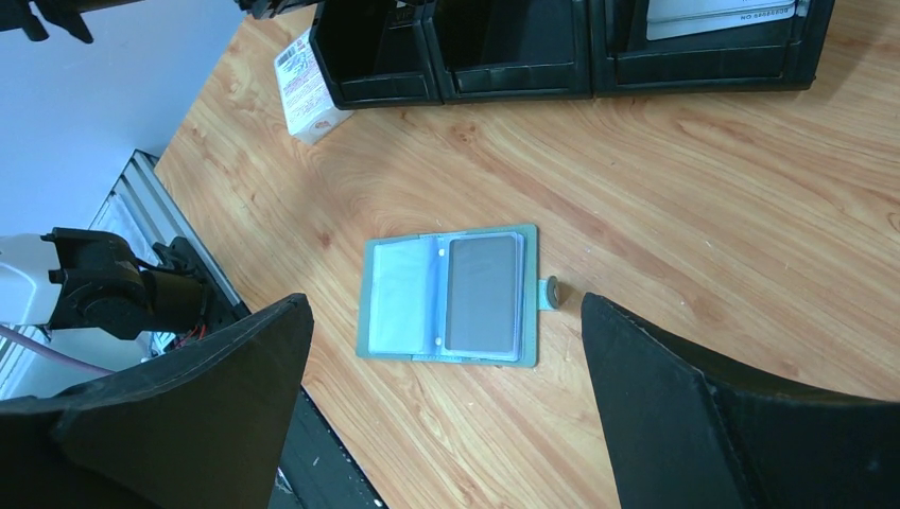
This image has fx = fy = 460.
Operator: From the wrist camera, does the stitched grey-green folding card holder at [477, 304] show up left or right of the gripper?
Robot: Pretty sure it's right.
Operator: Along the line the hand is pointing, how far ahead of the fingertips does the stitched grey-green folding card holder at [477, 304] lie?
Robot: Roughly 10.8 centimeters ahead of the tips.
